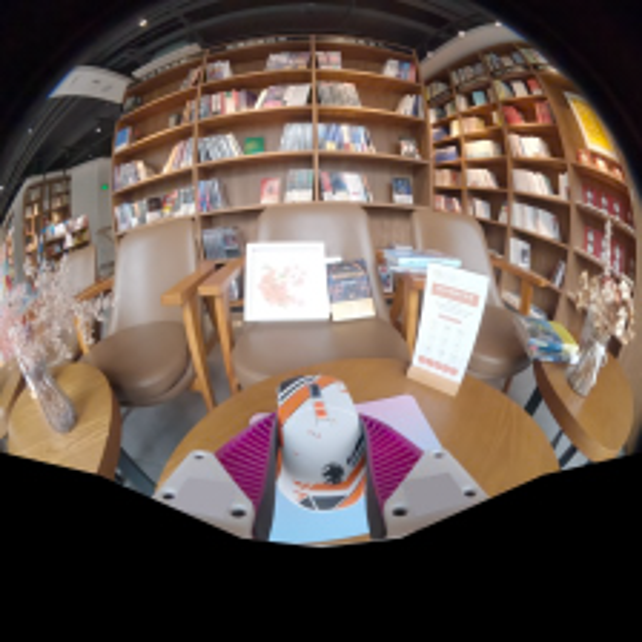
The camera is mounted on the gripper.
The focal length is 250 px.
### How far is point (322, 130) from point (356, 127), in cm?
I get 24.4 cm.

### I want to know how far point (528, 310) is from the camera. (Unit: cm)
It's 83.0 cm away.

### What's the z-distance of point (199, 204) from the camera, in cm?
148.5 cm.

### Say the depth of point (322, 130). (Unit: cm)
The camera is 134.8 cm from point (322, 130).

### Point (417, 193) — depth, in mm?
It's roughly 1787 mm from the lens.

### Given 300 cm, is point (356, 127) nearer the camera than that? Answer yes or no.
yes

